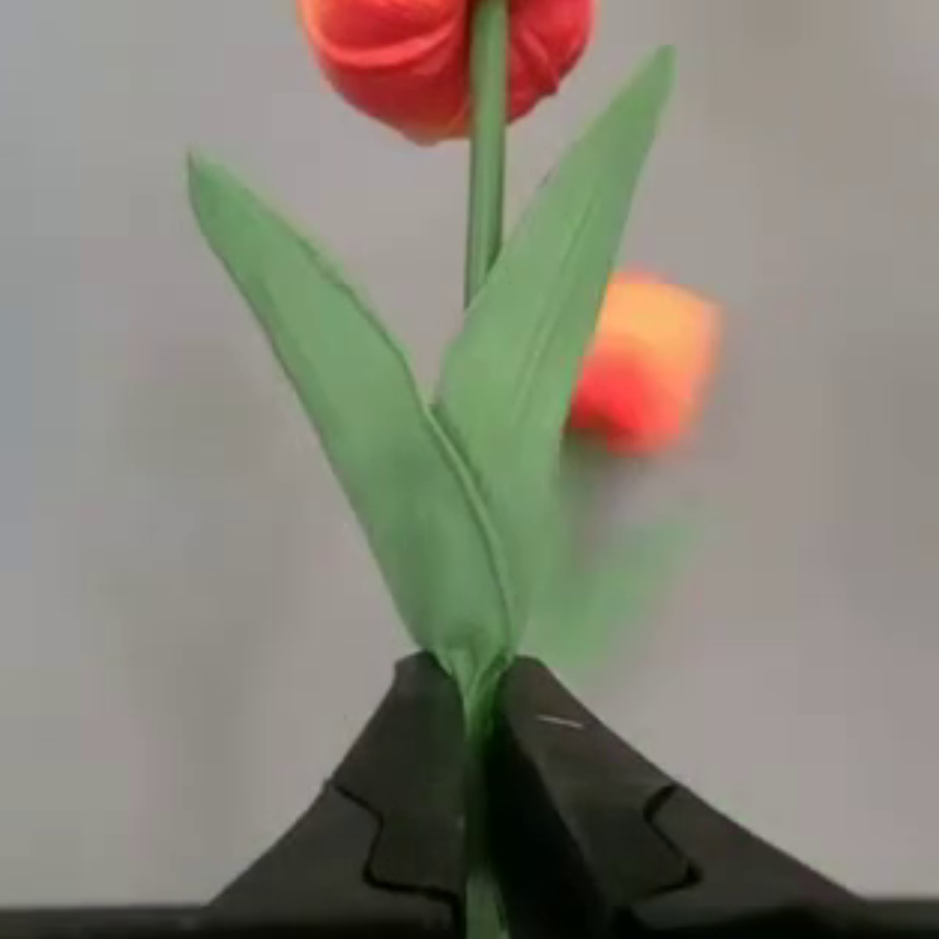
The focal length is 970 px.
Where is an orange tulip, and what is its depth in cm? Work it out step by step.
Pixel: (656, 339)
Edge pixels: (622, 450), (673, 284)
Apparent span = √((673 - 622)² + (450 - 284)²) = 174 px
Physical span ≈ 4.1 cm
Depth = focal length × physical span / apparent span = 970 × 4.1 / 174 = 22.9 cm
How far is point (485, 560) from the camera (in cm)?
10.8
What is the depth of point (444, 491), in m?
0.109
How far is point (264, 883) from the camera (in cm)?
5.9
